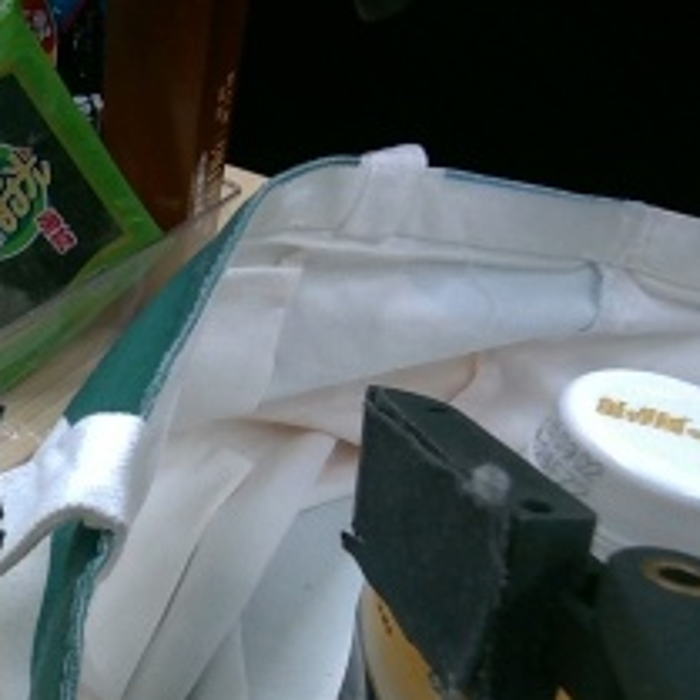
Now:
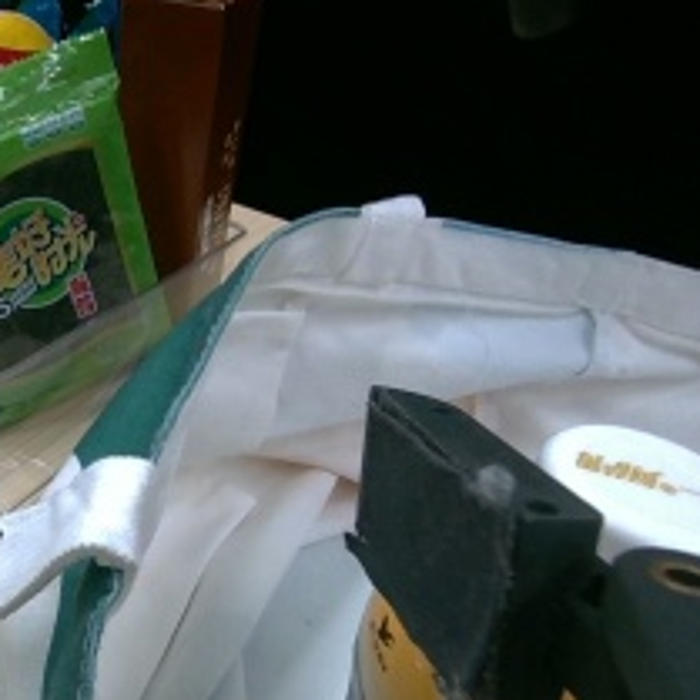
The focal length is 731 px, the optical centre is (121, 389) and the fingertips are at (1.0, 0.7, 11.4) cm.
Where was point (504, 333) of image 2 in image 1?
[507, 288]
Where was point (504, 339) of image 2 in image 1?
[507, 295]
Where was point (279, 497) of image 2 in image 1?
[277, 460]
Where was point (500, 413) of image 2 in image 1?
[503, 372]
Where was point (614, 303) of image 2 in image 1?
[621, 255]
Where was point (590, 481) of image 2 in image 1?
[611, 429]
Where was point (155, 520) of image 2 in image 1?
[147, 481]
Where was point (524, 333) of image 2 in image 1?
[528, 288]
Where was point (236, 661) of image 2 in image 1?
[234, 626]
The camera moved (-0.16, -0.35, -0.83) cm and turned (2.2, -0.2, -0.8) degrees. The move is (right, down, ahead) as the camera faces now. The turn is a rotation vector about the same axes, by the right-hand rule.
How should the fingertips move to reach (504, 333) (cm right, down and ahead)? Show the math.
In image 1: (507, 288)
Lens distortion: small
With the camera's turn undone = (507, 288) rotated by (-2.2, 0.2, 0.8) degrees = (510, 322)
Shift in y = 322 - 333 = -11 px
Pixels from centre = 322 - 389 = -67 px
Depth = (focal length · move down - pixels from centre · move ahead) / shift = (731 · (-0.35) - (-67) · (-0.83)) / (-11) = (-255.85 - 55.61) / (-11) = -311.46 / (-11) = 28.3 cm
Right of the camera = (x - centre x) · depth / focal length = (504 - 121) · 28.3 / 731 = 14.8 cm
Down from the camera = (y - centre y) · depth / focal length = (333 - 389) · 28.3 / 731 = -2.2 cm
From the fingertips = (right, down, depth) - fingertips = (14.8, -2.2, 28.3) - (1.0, 0.7, 11.4) = (13.8, -2.9, 16.9) cm
Would the fingertips close on that exact spot? no
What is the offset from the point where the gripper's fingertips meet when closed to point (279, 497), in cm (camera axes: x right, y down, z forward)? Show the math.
In image 1: (277, 460)
Lens distortion: small
With the camera's turn undone = (277, 460) rotated by (-2.2, 0.2, 0.8) degrees = (279, 491)
Shift in y = 491 - 497 = -6 px, too small to triangulate
Estimated depth ≈ 32.4 cm
Right of the camera = (x - centre x) · depth / focal length = (279 - 121) · 32.4 / 731 = 7.0 cm
Down from the camera = (y - centre y) · depth / focal length = (497 - 389) · 32.4 / 731 = 4.8 cm
From the fingertips = (right, down, depth) - fingertips = (7.0, 4.8, 32.4) - (1.0, 0.7, 11.4) = (6.0, 4.1, 21.0) cm
Would the fingertips close on that exact spot? no
